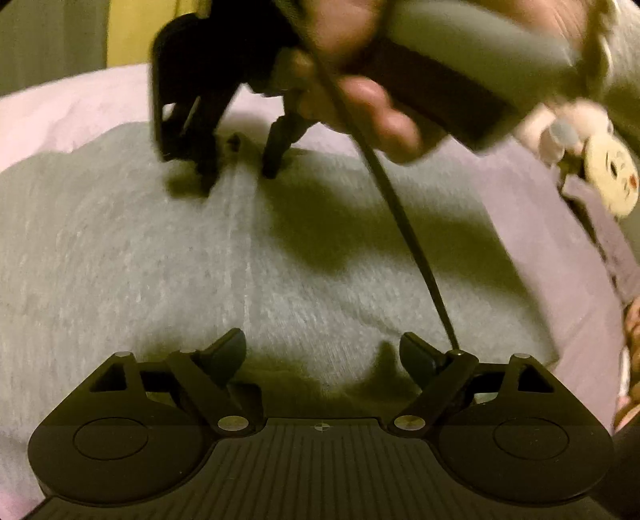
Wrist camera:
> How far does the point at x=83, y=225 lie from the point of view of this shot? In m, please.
0.152 m
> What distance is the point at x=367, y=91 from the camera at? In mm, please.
102 mm
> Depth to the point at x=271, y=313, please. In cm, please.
16.7 cm
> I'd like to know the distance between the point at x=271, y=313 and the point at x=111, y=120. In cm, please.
24.7 cm
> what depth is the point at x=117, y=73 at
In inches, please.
10.6 in
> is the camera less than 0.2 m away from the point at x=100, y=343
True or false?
True
